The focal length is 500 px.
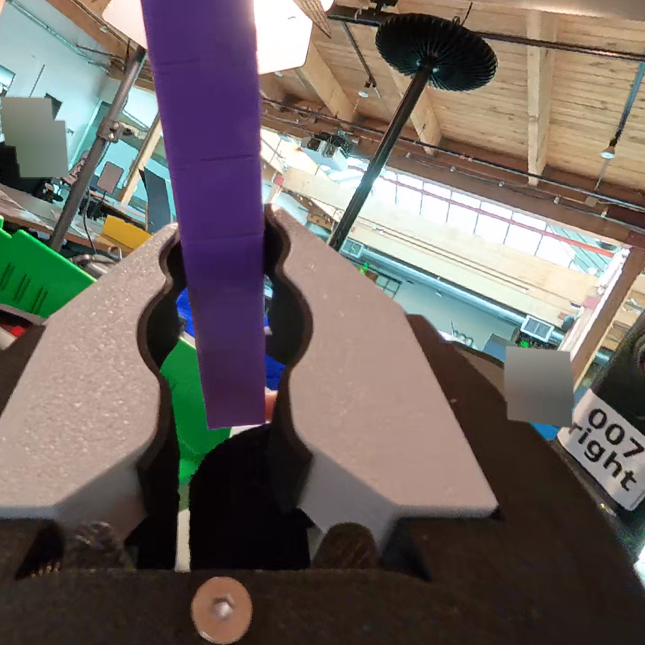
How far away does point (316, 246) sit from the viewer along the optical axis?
0.115 meters

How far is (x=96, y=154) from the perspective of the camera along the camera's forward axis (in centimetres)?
74.6

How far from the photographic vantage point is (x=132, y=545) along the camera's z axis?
230 millimetres

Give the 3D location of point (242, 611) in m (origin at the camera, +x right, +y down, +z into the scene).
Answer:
(-0.009, 0.029, 0.053)

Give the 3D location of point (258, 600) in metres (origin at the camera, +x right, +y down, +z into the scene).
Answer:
(-0.007, 0.028, 0.054)

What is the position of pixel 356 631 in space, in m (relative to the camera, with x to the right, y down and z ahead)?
(0.002, 0.029, 0.053)

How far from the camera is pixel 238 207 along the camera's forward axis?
0.106m

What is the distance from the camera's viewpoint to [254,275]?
0.121m

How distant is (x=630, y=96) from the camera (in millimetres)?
4196

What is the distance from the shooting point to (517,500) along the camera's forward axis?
0.238 feet

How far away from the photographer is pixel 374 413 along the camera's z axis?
0.080 m

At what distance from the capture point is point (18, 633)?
4.7 cm
